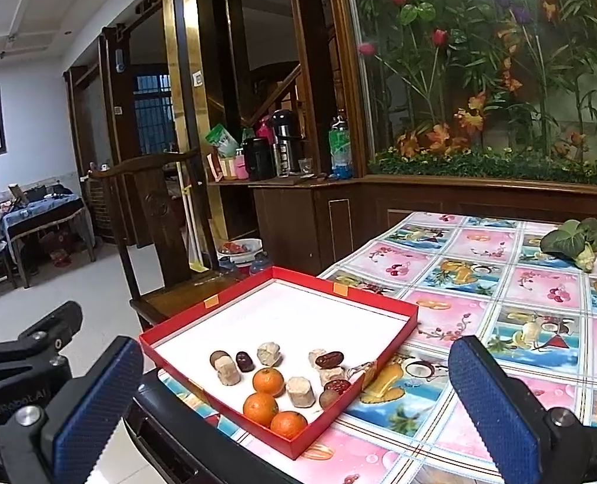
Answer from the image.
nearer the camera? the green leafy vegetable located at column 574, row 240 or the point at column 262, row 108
The green leafy vegetable located at column 574, row 240.
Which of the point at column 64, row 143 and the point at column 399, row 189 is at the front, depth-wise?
The point at column 399, row 189.
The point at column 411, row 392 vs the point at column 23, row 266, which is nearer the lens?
The point at column 411, row 392.
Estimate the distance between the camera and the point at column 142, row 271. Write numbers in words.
Ten feet.
